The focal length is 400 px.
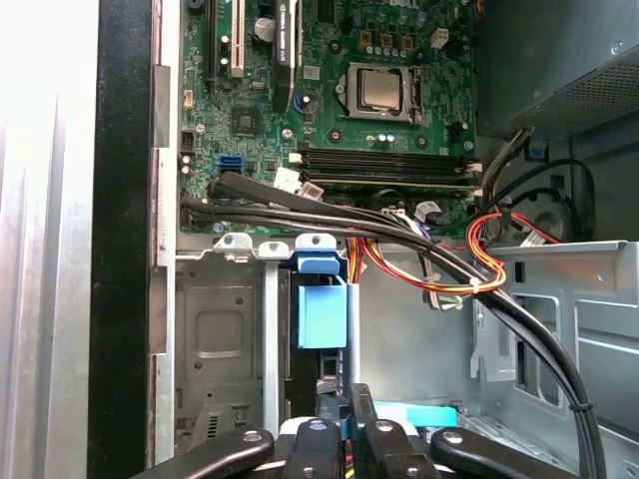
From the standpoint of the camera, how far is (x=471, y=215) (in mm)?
331

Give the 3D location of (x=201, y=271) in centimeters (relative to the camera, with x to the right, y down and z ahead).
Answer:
(-9.2, 2.1, 30.6)

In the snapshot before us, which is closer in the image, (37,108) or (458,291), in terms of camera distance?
(458,291)

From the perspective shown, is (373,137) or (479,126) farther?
(479,126)

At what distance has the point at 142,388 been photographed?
0.14m

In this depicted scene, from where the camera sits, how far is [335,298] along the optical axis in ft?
0.55

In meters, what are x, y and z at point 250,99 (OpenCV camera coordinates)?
(-0.054, -0.113, 0.305)

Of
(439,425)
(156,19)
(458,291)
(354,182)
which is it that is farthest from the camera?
(354,182)

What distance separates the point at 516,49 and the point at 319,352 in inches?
11.05

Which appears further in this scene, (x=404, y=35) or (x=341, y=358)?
(x=404, y=35)

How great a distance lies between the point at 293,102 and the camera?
308 millimetres

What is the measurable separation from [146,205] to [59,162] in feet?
0.70

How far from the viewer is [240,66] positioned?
0.29 meters

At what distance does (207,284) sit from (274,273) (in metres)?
0.16

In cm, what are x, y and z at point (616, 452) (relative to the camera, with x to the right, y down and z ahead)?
(16.0, 11.2, 21.1)

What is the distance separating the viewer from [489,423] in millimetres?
310

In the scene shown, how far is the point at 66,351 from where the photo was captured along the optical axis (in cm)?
28.8

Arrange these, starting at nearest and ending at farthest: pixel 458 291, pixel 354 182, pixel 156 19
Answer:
pixel 156 19 < pixel 458 291 < pixel 354 182

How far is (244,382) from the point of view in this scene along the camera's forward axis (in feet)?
1.00

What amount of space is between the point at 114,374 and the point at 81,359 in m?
0.19

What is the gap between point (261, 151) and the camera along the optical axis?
304 millimetres

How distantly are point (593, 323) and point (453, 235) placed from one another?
0.422 feet
